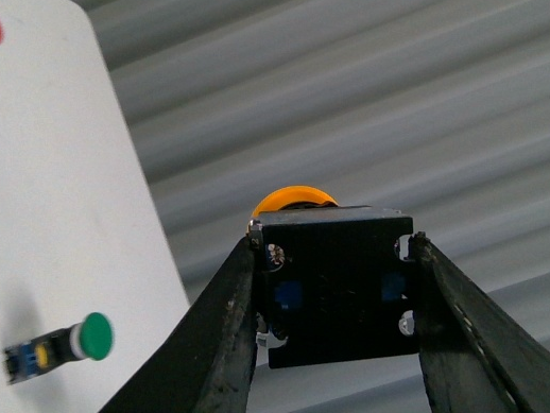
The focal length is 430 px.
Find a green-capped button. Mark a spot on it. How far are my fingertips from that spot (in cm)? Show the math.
Where the fingertips would meet: at (326, 253), depth ≈ 10.2 cm
Green-capped button: at (95, 330), depth ≈ 34.3 cm
Forward = object depth - fingertip depth = 34.3 - 10.2 = 24.1 cm
Right of the fingertips ≈ -16.8 cm
Down from the fingertips ≈ 11.4 cm
Distance = sqrt(forward^2 + right^2 + down^2) = sqrt(24.1^2 + (-16.8)^2 + 11.4^2) = 31.5 cm
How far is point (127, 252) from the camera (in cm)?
57.7
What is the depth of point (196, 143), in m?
0.884
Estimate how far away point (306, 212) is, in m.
0.102
